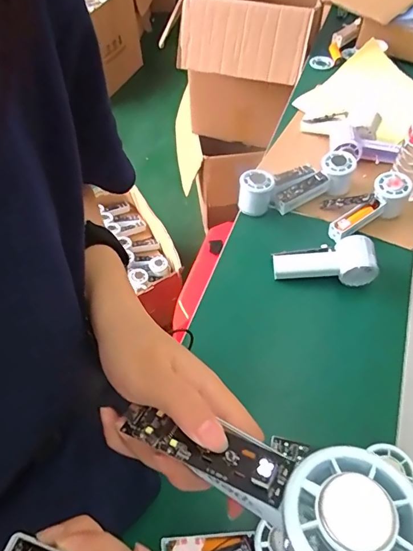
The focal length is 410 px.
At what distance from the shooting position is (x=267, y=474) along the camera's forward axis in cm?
18.6

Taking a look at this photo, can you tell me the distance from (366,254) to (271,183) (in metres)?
0.193

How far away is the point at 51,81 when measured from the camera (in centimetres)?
23.7

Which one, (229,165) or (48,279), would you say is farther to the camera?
(229,165)

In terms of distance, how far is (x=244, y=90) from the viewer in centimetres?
116.9

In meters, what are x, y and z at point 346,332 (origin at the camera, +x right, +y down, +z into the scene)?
(0.216, 0.089, 0.624)

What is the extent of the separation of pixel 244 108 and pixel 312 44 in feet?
0.831

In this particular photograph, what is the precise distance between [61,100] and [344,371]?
0.543m

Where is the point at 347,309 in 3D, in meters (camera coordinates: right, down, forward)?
(0.219, 0.053, 0.629)

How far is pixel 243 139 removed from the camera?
49.27 inches

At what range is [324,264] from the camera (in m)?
0.606

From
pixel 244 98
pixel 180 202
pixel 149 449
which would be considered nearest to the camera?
pixel 149 449

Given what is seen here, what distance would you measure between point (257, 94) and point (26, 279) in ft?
3.537

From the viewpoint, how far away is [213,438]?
0.201 meters

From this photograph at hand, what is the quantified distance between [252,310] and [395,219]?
0.986 feet

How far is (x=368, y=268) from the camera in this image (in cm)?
58.3

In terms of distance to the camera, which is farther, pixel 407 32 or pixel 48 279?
pixel 407 32

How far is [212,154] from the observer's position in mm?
1314

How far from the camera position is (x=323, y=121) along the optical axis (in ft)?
2.591

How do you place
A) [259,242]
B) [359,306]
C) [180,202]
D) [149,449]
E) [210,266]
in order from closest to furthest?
1. [149,449]
2. [359,306]
3. [259,242]
4. [210,266]
5. [180,202]

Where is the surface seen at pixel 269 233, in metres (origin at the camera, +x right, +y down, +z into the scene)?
(0.107, -0.070, 0.687)

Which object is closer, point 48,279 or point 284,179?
point 48,279

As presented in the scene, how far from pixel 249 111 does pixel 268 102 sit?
7.6 cm
